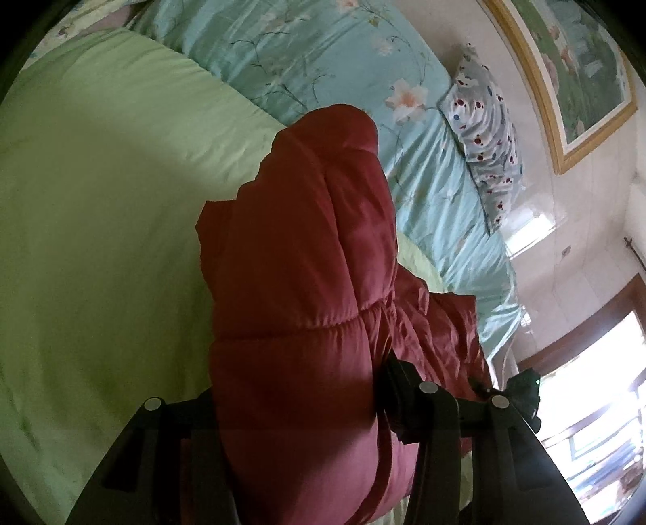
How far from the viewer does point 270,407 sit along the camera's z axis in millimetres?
63

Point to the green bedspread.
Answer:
[101,202]

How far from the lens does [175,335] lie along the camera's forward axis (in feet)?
0.488

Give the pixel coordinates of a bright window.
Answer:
(598, 383)

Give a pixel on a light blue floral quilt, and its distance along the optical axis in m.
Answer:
(323, 60), 0.326 m

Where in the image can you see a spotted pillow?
(489, 133)

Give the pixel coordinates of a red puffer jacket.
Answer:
(298, 283)

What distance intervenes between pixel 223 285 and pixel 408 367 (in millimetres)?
76

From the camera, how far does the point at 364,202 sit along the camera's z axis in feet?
0.319

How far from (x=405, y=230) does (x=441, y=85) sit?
415 millimetres

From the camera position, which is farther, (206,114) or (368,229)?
(206,114)

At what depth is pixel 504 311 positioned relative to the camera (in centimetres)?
112.6

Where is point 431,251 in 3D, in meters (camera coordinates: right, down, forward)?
(0.343, -0.064, 0.765)

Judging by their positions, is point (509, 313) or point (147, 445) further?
point (509, 313)

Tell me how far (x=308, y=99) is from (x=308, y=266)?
0.442 meters

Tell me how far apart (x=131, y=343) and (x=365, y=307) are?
0.486 feet

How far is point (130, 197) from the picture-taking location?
0.514 ft

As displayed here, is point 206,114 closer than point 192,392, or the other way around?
point 192,392

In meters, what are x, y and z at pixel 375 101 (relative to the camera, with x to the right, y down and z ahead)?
(0.096, -0.326, 0.396)

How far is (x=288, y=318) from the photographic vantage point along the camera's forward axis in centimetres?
7.0

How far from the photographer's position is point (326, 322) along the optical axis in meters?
0.074

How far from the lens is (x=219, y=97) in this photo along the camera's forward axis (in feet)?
1.016
